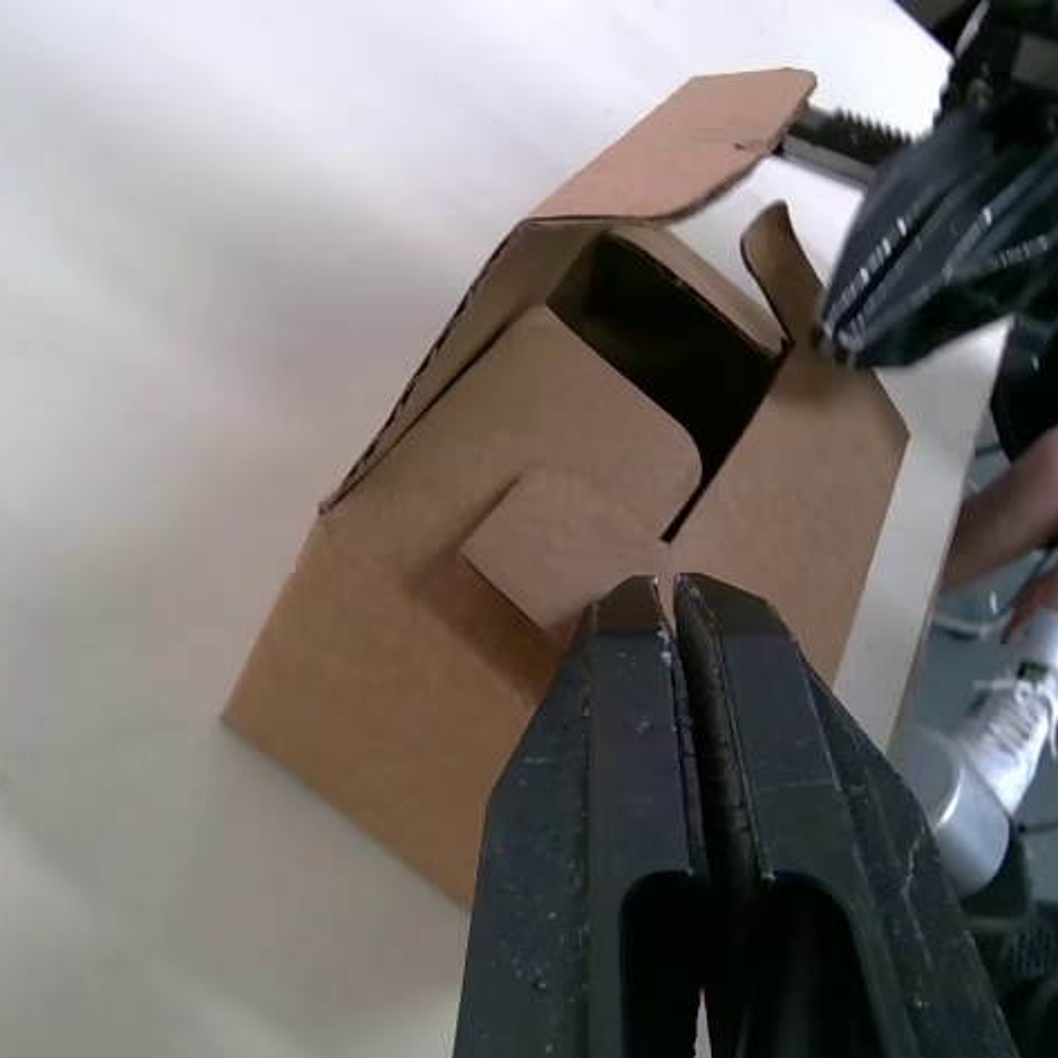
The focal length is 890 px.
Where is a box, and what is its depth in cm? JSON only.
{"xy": [613, 419], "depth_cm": 12.2}
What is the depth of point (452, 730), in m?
0.116
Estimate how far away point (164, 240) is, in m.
0.190
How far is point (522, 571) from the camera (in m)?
0.102
